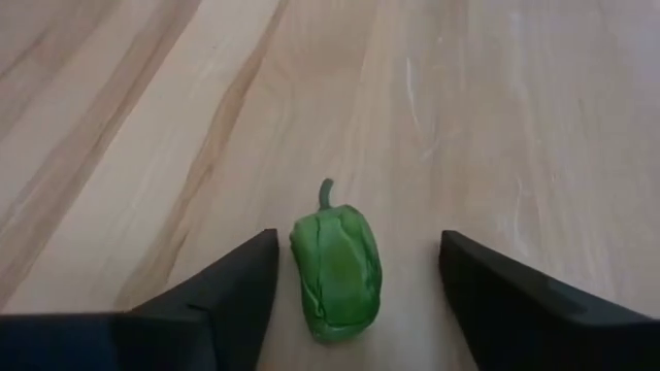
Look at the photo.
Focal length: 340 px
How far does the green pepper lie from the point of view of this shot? About 8.5 cm
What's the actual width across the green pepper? About 2.2 cm
